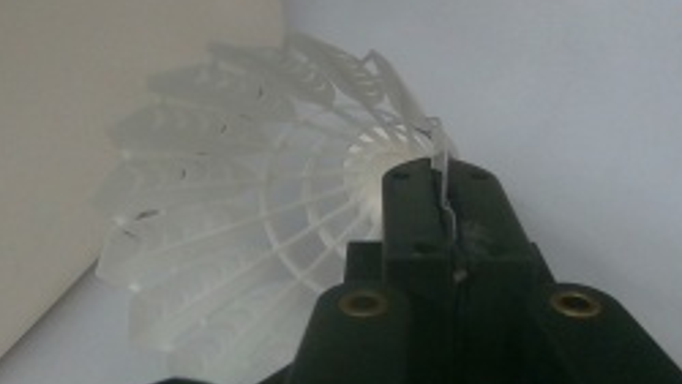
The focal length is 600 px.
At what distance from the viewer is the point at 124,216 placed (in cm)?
15.2

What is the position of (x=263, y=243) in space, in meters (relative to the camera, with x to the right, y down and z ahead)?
(-0.020, 0.013, 0.154)

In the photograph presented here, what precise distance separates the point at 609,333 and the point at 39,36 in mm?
128

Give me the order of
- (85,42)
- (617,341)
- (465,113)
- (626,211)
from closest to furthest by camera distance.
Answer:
(617,341), (85,42), (626,211), (465,113)

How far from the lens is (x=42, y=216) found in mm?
162

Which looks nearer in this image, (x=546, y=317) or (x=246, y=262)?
(x=546, y=317)

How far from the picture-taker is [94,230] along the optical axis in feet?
0.600

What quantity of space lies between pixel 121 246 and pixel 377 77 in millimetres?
82

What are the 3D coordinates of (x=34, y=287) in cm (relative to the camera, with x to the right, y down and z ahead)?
(-8.7, 2.7, 17.4)

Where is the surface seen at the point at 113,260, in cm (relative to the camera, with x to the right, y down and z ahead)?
(-5.6, 1.7, 15.2)

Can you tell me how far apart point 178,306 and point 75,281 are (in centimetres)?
7.0

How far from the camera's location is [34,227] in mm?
161

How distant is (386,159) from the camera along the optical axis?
0.157m

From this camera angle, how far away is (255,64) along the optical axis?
0.169 m

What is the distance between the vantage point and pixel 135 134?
0.520 feet

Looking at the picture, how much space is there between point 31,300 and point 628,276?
179 millimetres

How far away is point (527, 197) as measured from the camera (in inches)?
7.78

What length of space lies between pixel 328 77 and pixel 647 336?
0.122 meters

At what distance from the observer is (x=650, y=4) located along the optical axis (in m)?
0.231

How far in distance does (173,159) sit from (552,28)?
0.158m

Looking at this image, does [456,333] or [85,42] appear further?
[85,42]

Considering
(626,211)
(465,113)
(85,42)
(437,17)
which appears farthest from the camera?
(437,17)
